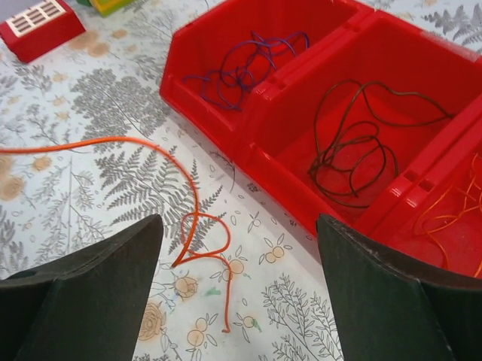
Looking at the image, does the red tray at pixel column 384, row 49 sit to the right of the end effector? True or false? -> True
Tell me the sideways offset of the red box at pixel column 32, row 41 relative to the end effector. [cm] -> Should be 28.6 centimeters left.
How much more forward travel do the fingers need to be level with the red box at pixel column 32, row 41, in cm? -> Roughly 32.5 centimeters.
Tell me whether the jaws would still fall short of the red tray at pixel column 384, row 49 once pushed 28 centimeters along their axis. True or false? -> False
